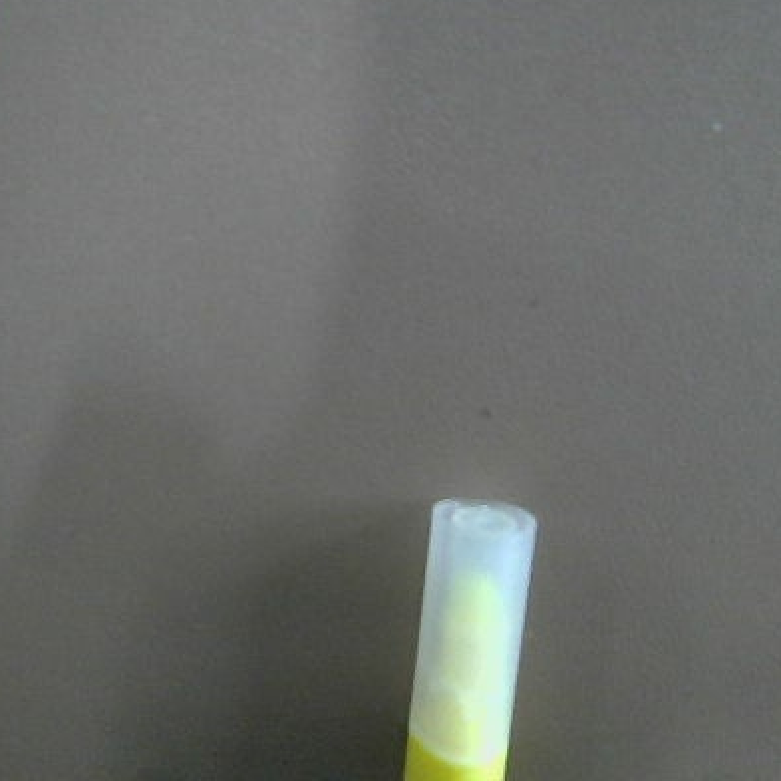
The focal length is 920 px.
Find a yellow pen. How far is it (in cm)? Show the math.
Position in the image: (469, 642)
Edges: (419, 637), (519, 649)
Apparent size = sqrt((519 - 419)**2 + (649 - 637)**2) = 101 px
True size ~ 1.5 cm
Depth = focal length * true size / apparent size = 920 * 1.5 / 101 = 13.7 cm
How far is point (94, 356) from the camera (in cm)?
14.5
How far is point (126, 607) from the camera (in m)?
0.149
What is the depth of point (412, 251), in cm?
14.2
